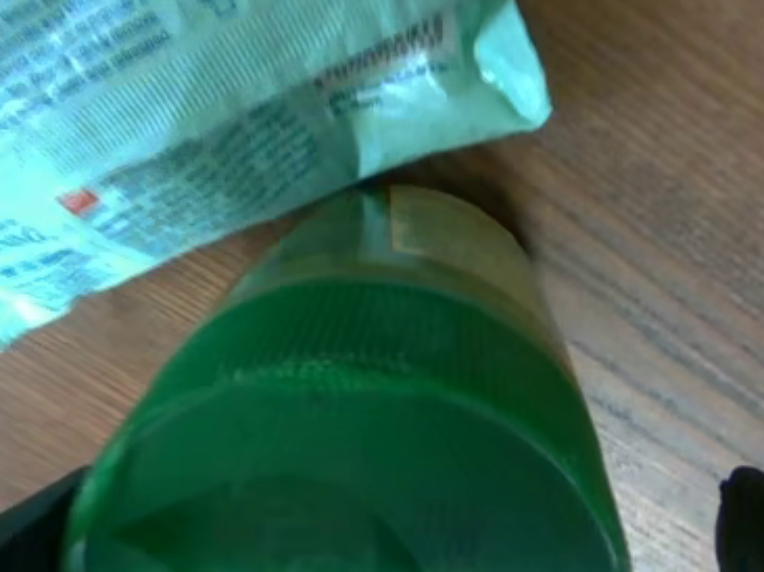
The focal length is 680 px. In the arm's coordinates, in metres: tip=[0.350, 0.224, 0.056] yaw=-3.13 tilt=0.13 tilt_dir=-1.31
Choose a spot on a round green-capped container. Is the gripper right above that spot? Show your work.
Round green-capped container: pixel (345, 489)
Spot straight below the gripper: (406, 507)
Gap right in the picture ≈ -0.006 m
Gap up in the picture ≈ 0.018 m
Picture right, in the arm's axes = (cos(yaw), sin(yaw)) = (cos(-3.13), sin(-3.13)) = (-1.000, -0.012)
Picture up, in the arm's axes = (-sin(yaw), cos(yaw)) = (0.012, -1.000)
Move = gap right × picture right + gap up × picture up = -0.006 × (-1.000, -0.012) + 0.018 × (0.012, -1.000) = (0.006, -0.018) m
Goal = tip + move = (0.350, 0.224) + (0.006, -0.018) = (0.356, 0.206) m
Distance to move = √(0.006² + (-0.018)²) = 0.019 m
Lined up (within 0.02 m)? 0.019 < 0.02, so yes
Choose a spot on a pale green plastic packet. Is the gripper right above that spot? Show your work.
Pale green plastic packet: pixel (220, 44)
Spot straight below the gripper: (406, 507)
Gap right in the picture ≈ -0.027 m
Gap up in the picture ≈ 0.062 m
Picture right, in the arm's axes = (cos(yaw), sin(yaw)) = (cos(-3.13), sin(-3.13)) = (-1.000, -0.012)
Picture up, in the arm's axes = (-sin(yaw), cos(yaw)) = (0.012, -1.000)
Move = gap right × picture right + gap up × picture up = -0.027 × (-1.000, -0.012) + 0.062 × (0.012, -1.000) = (0.028, -0.062) m
Goal = tip + move = (0.350, 0.224) + (0.028, -0.062) = (0.378, 0.162) m
Distance to move = √(0.028² + (-0.062)²) = 0.068 m
Lined up (within 0.02 m)? 0.068 ≥ 0.02, so no
